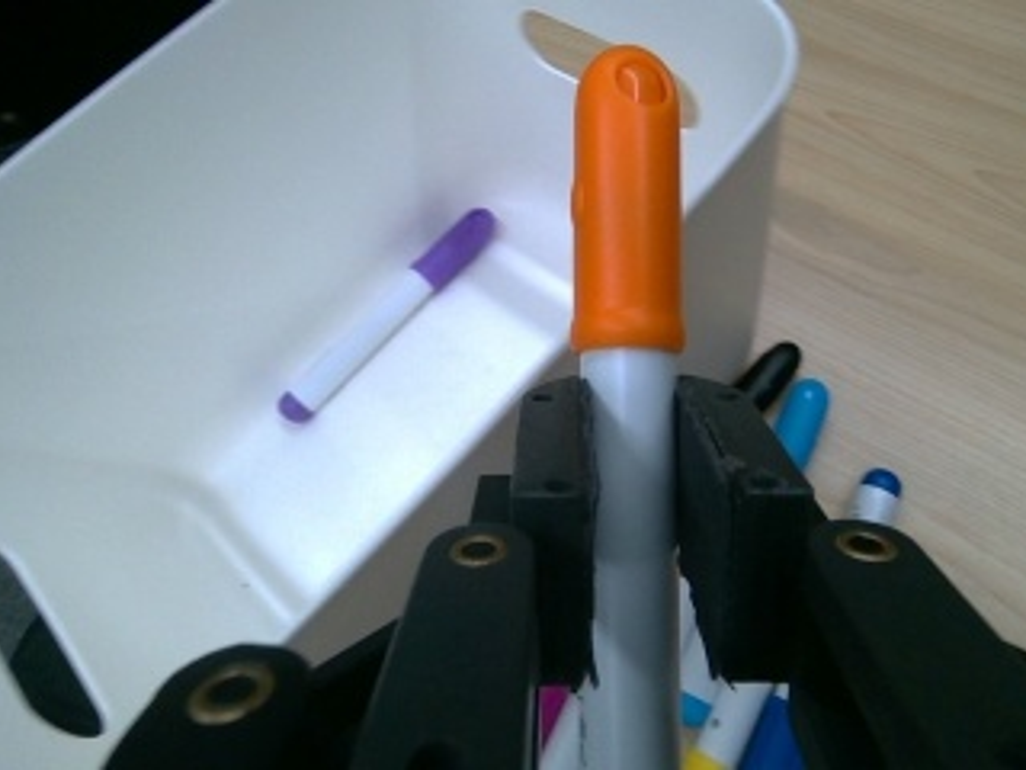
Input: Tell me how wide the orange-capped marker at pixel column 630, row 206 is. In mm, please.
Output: 15 millimeters
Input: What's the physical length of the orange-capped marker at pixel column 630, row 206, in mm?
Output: 42 millimeters
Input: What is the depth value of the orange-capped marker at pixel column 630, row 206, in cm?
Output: 9.3 centimeters
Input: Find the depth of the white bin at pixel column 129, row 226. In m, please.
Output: 0.240 meters
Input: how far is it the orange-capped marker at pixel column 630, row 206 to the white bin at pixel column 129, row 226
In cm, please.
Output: 22.0 centimeters
